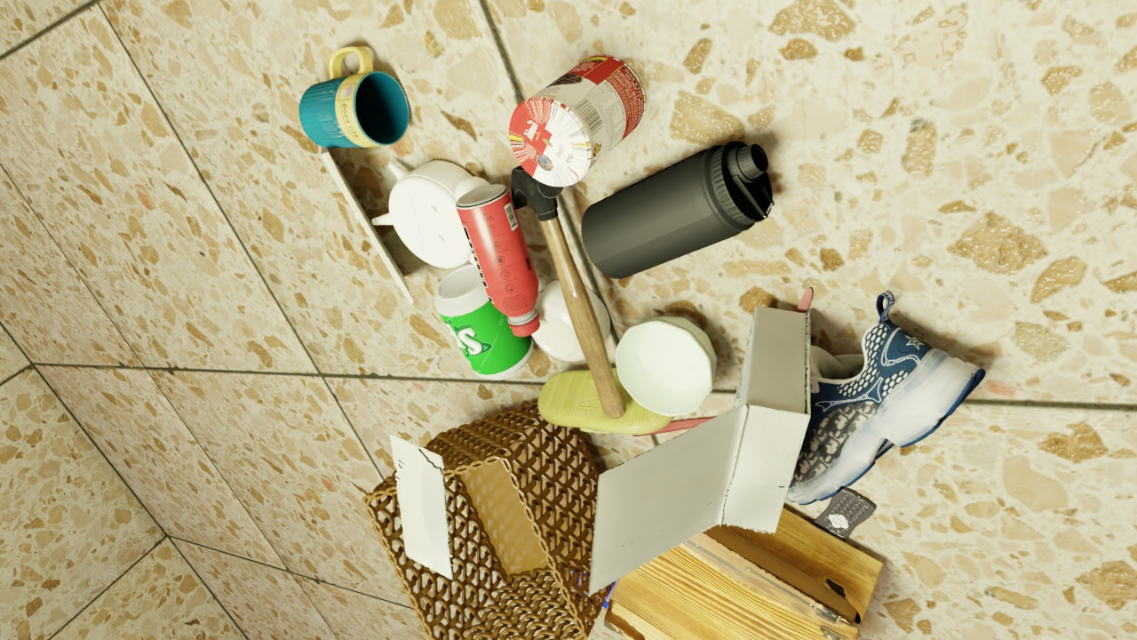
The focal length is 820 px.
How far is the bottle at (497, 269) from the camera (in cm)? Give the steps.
Opposite edges: (478, 187), (528, 336)
Real span across the view ≈ 18.0 cm
Apparent span = √((528 - 478)² + (336 - 187)²) = 157 px
Depth = focal length × real span / apparent span = 820 × 18.0 / 157 = 94.0 cm
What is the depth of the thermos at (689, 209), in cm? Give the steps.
Opposite edges: (584, 245), (768, 174)
Real span across the view ≈ 19.2 cm
Apparent span = √((768 - 584)² + (245 - 174)²) = 197 px
Depth = focal length × real span / apparent span = 820 × 19.2 / 197 = 79.9 cm
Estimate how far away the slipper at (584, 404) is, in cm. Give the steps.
Opposite edges: (540, 391), (670, 419)
Real span across the view ≈ 16.6 cm
Apparent span = √((670 - 540)² + (419 - 391)²) = 133 px
Depth = focal length × real span / apparent span = 820 × 16.6 / 133 = 102.3 cm
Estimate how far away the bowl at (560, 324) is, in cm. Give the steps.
Opposite edges: (557, 280), (557, 360)
Real span across the view ≈ 9.9 cm
Apparent span = 360 - 280 = 80 px
Depth = focal length × real span / apparent span = 820 × 9.9 / 80 = 101.5 cm
